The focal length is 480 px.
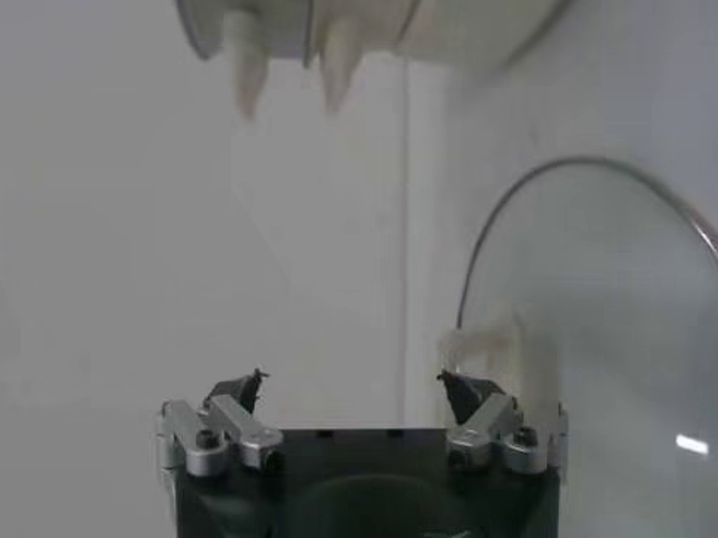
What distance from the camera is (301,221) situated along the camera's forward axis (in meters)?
0.600

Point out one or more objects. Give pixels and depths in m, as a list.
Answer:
- lid [619,322]: 0.241 m

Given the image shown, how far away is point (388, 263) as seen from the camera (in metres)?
0.623

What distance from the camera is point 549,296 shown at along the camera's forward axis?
0.300 m

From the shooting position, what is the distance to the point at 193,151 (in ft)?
1.865

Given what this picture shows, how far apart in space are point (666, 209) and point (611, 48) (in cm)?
9.0

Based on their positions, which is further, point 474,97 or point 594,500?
point 474,97

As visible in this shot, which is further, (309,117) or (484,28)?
(309,117)

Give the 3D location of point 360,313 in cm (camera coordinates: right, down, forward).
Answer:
(0.1, 5.7, 61.9)

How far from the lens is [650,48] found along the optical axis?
223 mm

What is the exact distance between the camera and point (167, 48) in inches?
21.95

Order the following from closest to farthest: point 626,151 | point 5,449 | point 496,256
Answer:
point 626,151 < point 496,256 < point 5,449

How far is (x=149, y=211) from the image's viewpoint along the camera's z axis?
1.836ft

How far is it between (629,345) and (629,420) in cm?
3.5

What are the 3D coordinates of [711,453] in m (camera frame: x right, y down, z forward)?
(0.135, 0.071, 0.193)

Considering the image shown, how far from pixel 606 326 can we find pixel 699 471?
7.4 cm

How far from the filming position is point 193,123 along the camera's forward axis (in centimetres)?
56.7

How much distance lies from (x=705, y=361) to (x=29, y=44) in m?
0.677
